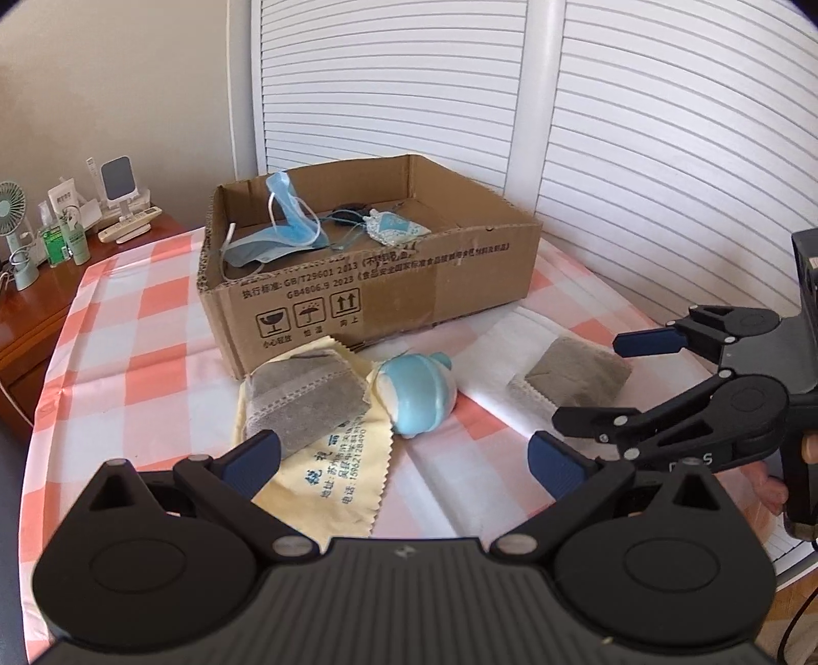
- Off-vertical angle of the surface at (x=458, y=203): 2 deg
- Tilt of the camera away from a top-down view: 49 deg
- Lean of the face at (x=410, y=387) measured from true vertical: 62 deg
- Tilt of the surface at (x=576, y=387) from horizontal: 14 deg
